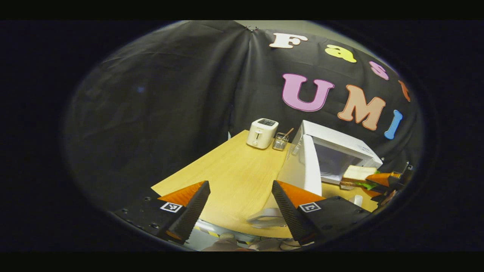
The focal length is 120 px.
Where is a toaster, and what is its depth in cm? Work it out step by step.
Position in the image: (264, 125)
Opposite edges: (249, 129), (273, 137)
Size in the image = sqrt((273 - 249)^2 + (137 - 129)^2) = 25 px
True size: about 13.9 cm
Depth = focal length * true size / size in the image = 120 * 13.9 / 25 = 66.7 cm
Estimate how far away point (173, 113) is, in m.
0.502
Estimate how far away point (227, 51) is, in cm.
52.9
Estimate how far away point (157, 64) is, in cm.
30.8
